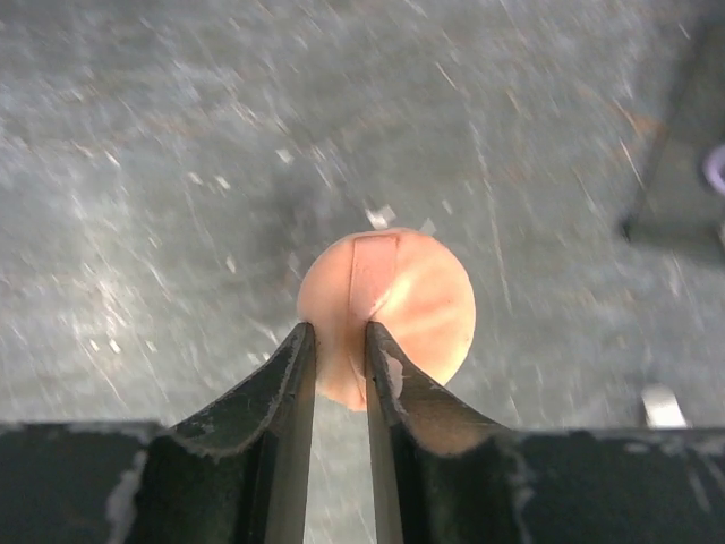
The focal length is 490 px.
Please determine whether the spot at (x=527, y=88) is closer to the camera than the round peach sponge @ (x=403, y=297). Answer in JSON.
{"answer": false}
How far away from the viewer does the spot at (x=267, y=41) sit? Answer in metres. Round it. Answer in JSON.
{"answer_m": 0.18}
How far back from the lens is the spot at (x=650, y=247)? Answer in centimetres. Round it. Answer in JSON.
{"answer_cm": 24}
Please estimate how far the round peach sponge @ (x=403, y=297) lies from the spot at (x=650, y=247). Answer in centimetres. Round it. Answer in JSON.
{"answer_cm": 17}
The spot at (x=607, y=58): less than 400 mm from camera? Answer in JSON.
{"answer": true}
